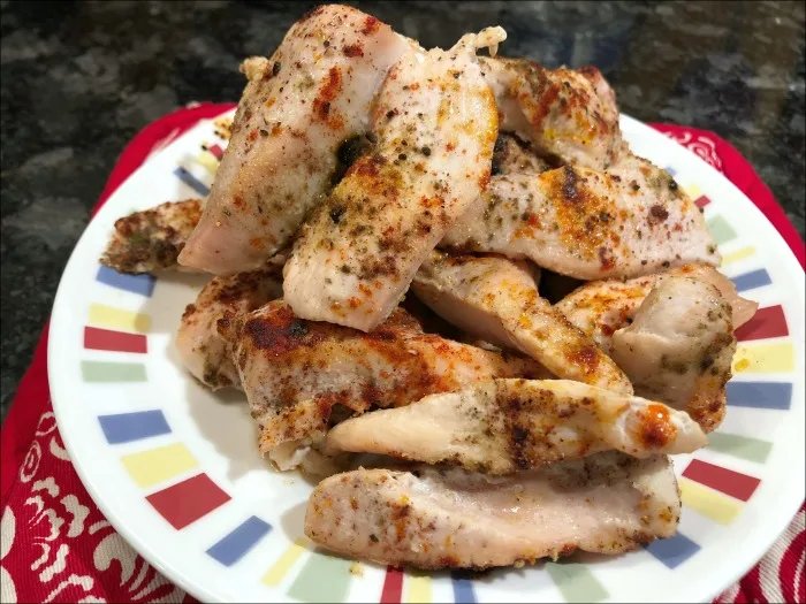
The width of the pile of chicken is 17.6 cm.
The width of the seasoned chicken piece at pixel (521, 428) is 2.5 cm.
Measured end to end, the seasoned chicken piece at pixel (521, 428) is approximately 10.2 cm.
